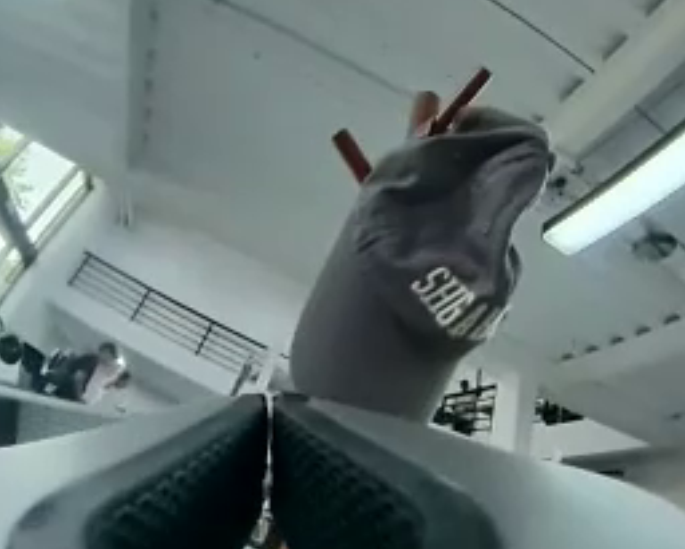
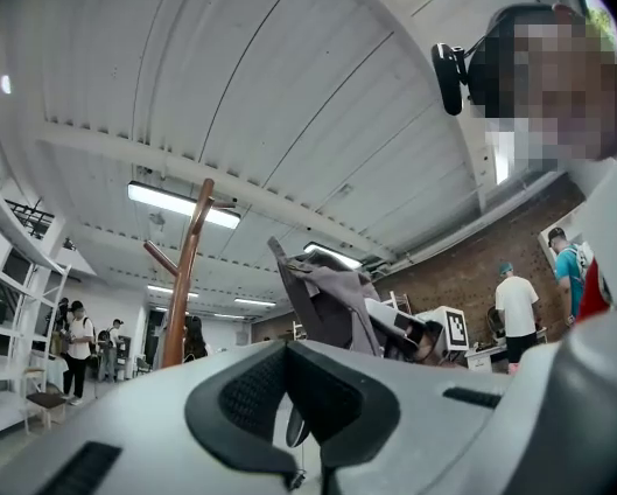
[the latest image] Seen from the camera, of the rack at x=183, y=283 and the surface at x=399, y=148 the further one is the surface at x=399, y=148.
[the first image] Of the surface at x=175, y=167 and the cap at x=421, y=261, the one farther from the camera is the surface at x=175, y=167.
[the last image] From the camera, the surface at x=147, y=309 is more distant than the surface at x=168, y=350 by 3.84 m.
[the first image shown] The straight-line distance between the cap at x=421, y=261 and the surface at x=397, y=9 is 1.54 m.
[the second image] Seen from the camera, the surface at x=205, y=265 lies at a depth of 3.14 m.
